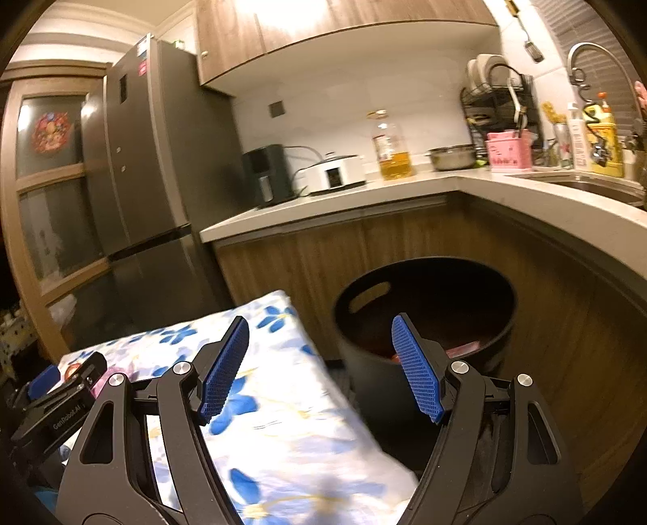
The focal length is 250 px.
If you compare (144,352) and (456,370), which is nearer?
(456,370)

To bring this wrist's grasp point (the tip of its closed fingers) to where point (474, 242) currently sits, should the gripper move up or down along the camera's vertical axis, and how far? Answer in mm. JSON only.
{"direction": "up", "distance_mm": 84}

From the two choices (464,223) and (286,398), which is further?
(464,223)

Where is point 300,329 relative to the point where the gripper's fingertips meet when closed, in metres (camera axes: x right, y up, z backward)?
(-0.038, -0.094, -0.301)

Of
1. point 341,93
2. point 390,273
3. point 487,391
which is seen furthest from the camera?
point 341,93

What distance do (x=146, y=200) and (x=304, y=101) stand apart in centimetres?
97.3

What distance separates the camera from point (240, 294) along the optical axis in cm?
101.9

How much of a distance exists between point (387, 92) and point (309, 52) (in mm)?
476

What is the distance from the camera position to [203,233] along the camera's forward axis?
922 millimetres

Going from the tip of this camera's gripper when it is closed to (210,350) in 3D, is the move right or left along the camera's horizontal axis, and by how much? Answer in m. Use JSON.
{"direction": "left", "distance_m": 0.044}

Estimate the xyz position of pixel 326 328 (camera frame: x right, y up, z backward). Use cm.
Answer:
(2.7, -29.8, -98.8)

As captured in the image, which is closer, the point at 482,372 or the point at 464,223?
the point at 482,372

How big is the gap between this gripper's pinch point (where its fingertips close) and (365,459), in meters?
0.162

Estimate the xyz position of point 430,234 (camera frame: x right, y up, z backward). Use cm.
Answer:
(37.4, 7.8, -77.8)

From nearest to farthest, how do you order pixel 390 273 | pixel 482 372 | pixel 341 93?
pixel 482 372 < pixel 390 273 < pixel 341 93

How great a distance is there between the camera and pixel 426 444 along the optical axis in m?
0.220

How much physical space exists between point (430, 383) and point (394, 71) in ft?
4.863

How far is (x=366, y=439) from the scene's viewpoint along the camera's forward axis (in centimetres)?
21.2

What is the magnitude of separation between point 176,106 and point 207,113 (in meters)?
0.235

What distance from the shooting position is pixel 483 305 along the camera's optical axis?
11.42 inches

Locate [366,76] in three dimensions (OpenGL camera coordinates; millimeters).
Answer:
(252, 992, -1075)

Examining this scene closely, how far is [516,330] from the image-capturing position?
1.392 feet

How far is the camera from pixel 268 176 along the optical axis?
1117 millimetres

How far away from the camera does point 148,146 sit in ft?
2.338

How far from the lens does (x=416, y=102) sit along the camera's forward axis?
1.073 metres

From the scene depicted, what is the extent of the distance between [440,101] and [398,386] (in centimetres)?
142.3

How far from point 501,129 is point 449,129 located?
1.211 ft
